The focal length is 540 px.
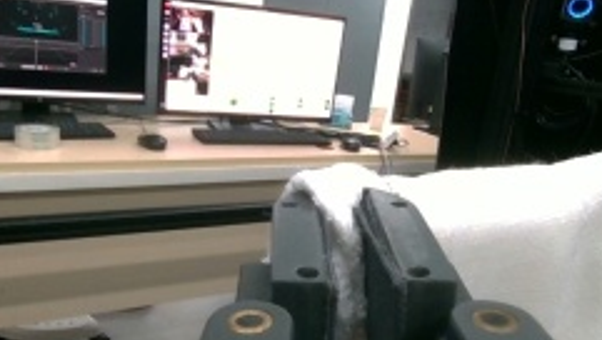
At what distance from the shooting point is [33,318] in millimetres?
1299

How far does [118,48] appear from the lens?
5.270ft

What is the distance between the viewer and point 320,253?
8.4cm

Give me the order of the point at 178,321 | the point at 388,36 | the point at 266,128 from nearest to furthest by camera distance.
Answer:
the point at 266,128, the point at 178,321, the point at 388,36

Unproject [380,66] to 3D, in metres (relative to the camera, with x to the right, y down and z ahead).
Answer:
(0.733, -0.949, 5.099)

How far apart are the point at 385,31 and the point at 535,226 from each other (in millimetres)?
5099

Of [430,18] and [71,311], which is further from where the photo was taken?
[430,18]

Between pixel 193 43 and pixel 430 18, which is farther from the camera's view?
pixel 430 18

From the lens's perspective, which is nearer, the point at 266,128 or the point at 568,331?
the point at 568,331

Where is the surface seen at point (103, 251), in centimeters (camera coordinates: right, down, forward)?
(-50.4, 20.8, 135.9)

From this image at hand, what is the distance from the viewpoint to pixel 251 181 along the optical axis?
4.849 ft

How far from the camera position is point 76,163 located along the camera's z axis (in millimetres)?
1245

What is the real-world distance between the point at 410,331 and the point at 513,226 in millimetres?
73

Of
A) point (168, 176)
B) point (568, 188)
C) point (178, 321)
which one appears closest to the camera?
point (568, 188)

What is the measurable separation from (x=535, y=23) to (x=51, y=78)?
130.9 centimetres

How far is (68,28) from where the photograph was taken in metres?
1.52

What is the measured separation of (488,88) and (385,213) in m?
1.46

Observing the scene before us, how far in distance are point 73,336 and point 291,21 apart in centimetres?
123.7

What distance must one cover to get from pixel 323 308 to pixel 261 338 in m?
0.01

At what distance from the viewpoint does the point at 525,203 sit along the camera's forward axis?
0.14 m

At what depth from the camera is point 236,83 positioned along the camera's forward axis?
1.76 meters

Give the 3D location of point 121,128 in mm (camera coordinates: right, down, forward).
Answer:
(-532, -121, 1599)

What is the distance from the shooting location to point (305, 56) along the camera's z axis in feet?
6.04
